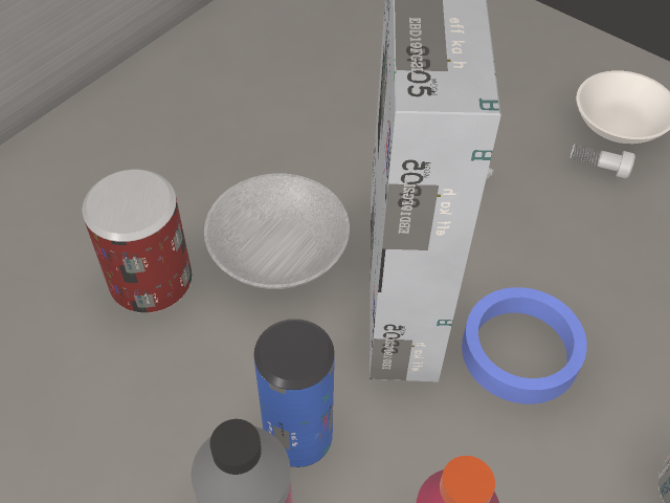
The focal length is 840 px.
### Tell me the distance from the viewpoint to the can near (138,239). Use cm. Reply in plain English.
Somewhere near 63.6 centimeters.

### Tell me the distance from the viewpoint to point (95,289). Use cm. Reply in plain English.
Somewhere near 73.4 centimeters.

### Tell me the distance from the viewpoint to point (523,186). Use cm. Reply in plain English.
Somewhere near 81.3 centimeters.

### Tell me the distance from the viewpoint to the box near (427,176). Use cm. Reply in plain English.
Somewhere near 48.7 centimeters.

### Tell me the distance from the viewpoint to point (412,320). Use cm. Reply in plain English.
Somewhere near 61.1 centimeters.

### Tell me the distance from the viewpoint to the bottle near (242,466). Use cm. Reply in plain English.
Somewhere near 49.0 centimeters.

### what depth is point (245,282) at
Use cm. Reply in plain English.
About 70.1 centimeters.

